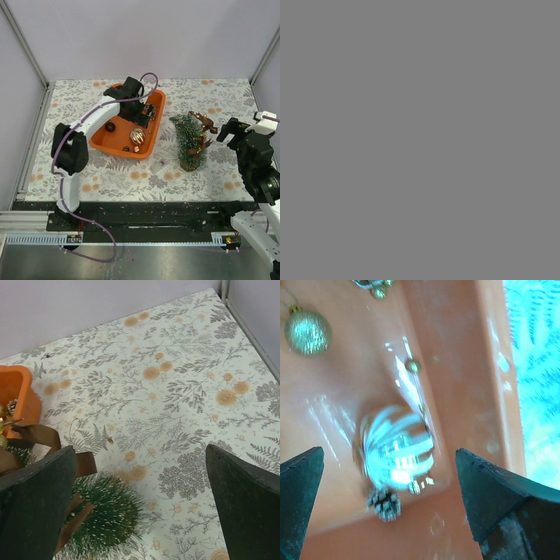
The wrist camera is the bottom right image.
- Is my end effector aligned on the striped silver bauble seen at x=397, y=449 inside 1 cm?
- No.
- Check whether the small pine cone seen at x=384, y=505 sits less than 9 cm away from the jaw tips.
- No.
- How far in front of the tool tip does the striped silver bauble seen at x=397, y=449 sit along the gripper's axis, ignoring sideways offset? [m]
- 0.014 m.
